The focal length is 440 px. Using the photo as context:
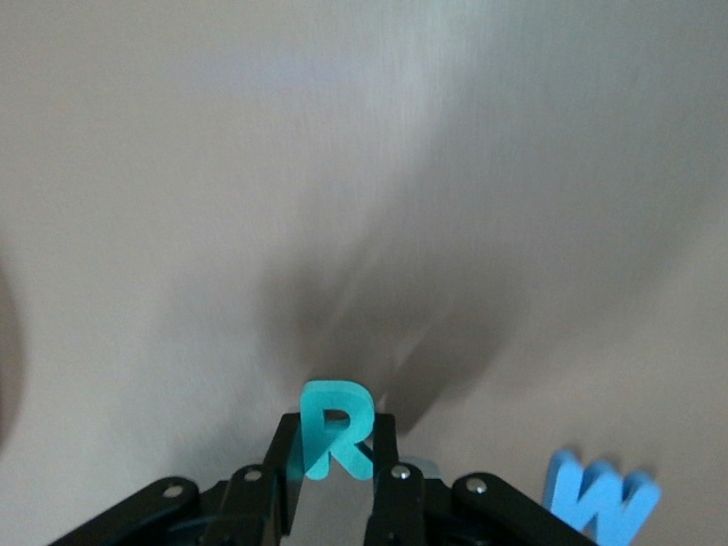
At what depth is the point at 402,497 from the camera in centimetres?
10.4

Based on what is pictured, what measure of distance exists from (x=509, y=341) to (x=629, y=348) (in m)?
0.044

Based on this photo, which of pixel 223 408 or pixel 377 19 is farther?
pixel 223 408

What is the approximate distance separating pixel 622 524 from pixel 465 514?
105 mm

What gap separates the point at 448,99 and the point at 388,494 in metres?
0.122

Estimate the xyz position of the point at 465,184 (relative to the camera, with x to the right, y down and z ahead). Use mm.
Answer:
(35, -31, 153)

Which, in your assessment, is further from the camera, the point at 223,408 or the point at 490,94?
the point at 223,408

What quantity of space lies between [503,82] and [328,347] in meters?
0.111

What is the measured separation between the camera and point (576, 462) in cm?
16.6

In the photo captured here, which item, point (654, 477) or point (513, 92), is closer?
point (513, 92)

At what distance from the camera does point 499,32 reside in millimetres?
144

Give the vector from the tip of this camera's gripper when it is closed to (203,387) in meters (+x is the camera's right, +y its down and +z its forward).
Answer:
(-0.052, -0.016, 0.006)

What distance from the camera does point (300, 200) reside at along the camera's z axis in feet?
0.513

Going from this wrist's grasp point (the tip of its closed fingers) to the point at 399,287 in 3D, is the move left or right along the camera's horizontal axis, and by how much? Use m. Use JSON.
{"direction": "right", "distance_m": 0.023}

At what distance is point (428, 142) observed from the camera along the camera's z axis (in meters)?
0.151

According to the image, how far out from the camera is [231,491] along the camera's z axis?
109 mm

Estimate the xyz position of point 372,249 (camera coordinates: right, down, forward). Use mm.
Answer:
(2, -9, 158)

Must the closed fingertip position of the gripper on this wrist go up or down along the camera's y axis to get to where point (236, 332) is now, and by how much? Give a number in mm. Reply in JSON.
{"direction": "up", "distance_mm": 38}

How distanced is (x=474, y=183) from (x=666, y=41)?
76 mm

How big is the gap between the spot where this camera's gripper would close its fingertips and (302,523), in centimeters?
4.6

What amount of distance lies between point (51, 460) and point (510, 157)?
8.42 inches

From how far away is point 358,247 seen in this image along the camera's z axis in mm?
158

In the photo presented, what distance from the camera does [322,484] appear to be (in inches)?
6.82

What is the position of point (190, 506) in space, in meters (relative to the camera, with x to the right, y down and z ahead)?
(-0.043, 0.057, 0.106)

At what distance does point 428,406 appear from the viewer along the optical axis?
0.167 meters
